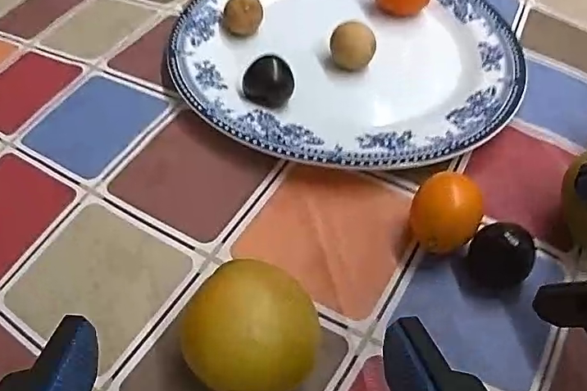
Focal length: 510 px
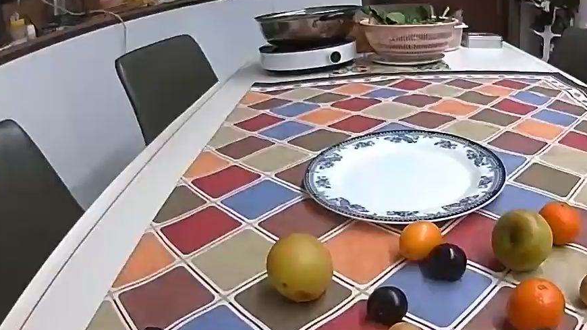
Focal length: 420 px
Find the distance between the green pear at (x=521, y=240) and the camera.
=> 29.2 cm
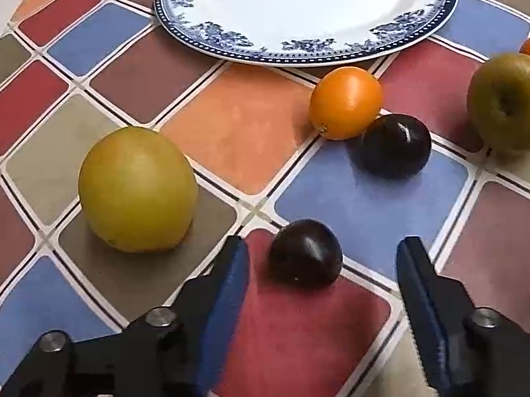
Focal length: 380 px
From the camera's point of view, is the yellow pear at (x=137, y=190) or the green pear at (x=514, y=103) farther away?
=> The green pear
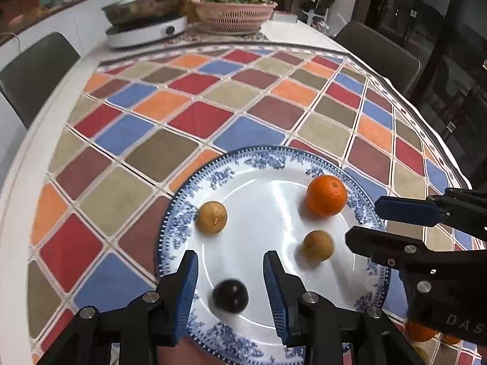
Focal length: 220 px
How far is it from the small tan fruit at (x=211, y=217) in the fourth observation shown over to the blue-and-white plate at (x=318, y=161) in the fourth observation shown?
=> 13.7 cm
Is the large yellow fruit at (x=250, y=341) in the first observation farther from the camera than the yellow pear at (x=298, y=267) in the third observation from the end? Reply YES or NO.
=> NO
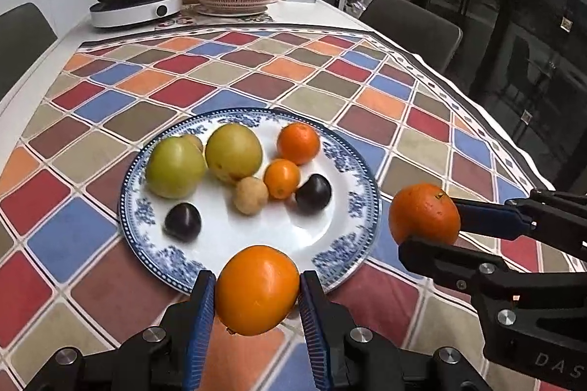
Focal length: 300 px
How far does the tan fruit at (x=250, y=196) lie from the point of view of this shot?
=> 22.7 cm
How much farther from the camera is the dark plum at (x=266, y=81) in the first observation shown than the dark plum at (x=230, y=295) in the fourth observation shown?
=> 11.3 cm
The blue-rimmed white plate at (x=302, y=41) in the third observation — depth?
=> 21.4 cm
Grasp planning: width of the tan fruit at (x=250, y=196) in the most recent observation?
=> 2.7 cm
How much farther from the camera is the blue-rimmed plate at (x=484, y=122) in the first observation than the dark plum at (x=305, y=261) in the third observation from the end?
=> 10.8 cm
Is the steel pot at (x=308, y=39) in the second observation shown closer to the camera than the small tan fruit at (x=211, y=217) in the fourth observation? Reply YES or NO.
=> NO
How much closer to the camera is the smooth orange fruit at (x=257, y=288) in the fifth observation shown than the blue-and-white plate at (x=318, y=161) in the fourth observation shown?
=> 12.3 cm
